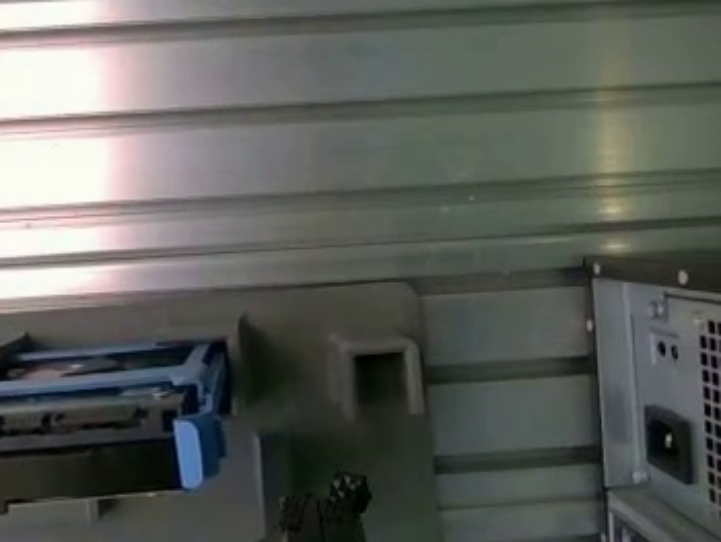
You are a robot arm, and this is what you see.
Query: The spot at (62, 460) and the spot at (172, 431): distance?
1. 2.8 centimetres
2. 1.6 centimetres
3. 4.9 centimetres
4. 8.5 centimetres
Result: 1.
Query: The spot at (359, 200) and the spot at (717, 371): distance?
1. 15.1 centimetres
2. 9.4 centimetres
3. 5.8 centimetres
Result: 1.
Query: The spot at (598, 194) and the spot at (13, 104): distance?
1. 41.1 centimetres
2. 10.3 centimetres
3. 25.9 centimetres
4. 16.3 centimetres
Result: 3.
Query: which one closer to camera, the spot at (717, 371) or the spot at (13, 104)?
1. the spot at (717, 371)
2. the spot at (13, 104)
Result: 1.
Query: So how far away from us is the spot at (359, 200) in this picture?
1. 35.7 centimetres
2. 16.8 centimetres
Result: 1.
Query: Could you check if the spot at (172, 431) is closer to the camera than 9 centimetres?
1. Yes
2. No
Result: 2.
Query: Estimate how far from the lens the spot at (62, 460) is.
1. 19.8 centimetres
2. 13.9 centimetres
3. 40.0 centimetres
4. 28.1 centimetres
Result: 1.
